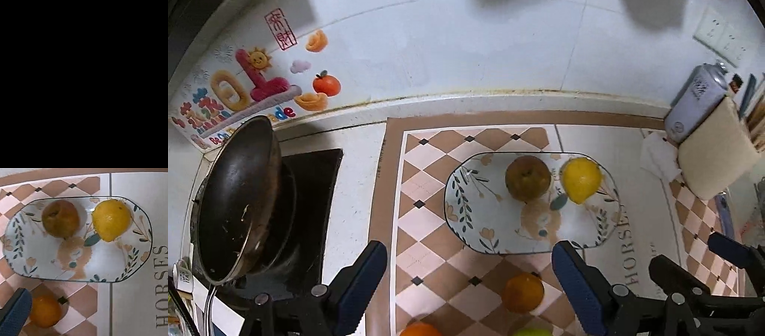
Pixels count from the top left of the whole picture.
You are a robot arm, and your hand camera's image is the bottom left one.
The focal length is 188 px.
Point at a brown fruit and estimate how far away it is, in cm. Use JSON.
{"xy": [60, 218], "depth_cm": 29.6}
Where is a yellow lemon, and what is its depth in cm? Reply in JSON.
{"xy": [111, 220], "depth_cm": 29.1}
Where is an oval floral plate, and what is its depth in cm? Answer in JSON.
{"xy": [32, 262], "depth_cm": 32.8}
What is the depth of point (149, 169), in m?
0.395
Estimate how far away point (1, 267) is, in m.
0.342
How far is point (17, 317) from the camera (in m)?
0.087
